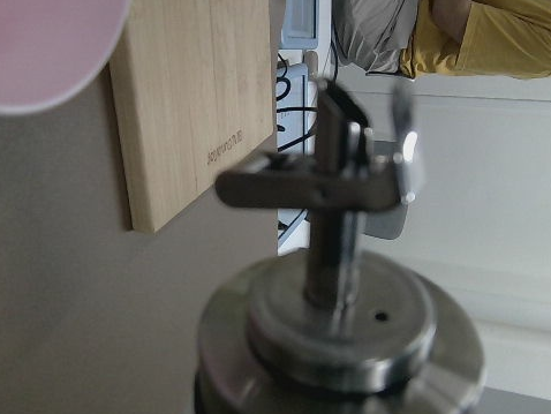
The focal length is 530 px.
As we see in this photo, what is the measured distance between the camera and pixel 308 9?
3.037ft

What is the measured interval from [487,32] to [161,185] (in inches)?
47.88

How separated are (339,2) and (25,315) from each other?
1225mm

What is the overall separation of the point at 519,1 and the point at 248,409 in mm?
1435

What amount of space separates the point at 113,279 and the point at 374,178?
9.11 inches

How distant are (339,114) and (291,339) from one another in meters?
0.070

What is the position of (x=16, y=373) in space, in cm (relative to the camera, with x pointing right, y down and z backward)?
(-13.2, 8.5, -27.2)

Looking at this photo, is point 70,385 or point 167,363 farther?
point 167,363

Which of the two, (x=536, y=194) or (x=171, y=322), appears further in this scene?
(x=536, y=194)

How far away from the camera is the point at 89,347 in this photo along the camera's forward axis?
12.92 inches

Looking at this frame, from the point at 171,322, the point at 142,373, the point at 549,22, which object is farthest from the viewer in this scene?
the point at 549,22

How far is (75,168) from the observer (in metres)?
0.295

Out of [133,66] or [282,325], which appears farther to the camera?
[133,66]

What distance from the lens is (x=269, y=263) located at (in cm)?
20.6

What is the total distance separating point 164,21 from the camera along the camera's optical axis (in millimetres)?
331

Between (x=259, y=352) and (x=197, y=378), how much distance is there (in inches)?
1.33

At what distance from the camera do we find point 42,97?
0.343ft

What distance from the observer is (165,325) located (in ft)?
1.368

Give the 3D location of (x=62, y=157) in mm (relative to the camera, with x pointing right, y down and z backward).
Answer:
(-115, -27, -284)

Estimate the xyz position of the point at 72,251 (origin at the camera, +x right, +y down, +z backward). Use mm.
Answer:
(-115, 25, -301)

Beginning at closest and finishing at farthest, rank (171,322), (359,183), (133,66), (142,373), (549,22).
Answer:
(359,183) < (133,66) < (142,373) < (171,322) < (549,22)

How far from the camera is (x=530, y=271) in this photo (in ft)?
8.387

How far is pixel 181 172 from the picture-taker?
376 mm
